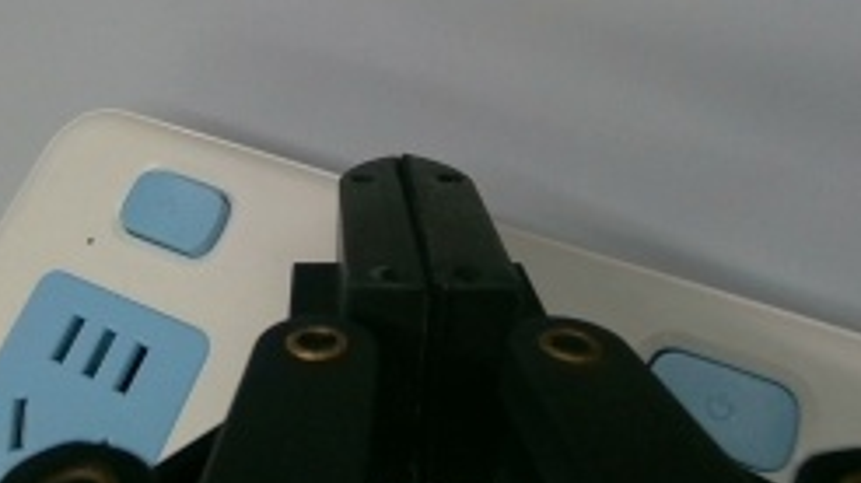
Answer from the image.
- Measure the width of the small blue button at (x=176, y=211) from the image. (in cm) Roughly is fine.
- 1cm
